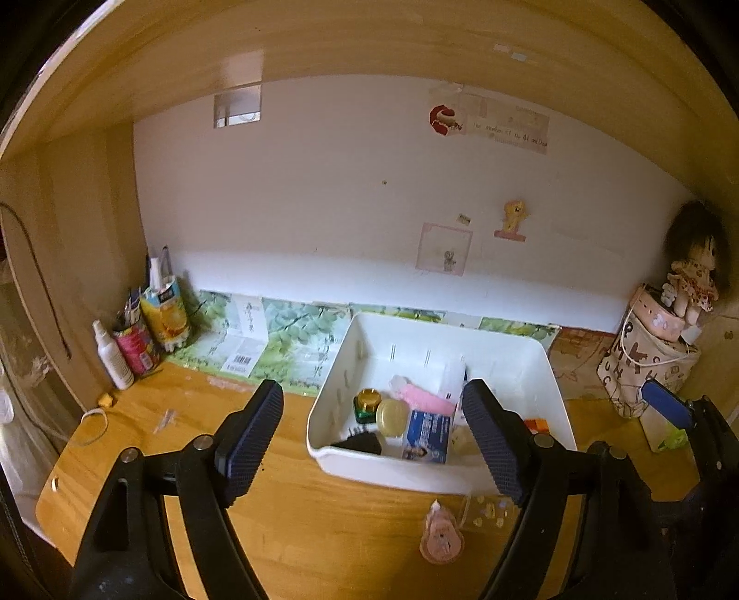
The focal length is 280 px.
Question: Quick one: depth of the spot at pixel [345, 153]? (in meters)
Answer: 0.33

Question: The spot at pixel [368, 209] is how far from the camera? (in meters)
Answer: 0.36

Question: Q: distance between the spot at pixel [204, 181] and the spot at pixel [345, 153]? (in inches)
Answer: 9

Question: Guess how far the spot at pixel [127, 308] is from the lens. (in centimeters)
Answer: 33

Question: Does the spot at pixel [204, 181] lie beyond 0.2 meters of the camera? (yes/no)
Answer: yes

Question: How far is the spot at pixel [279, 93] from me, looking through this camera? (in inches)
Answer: 11

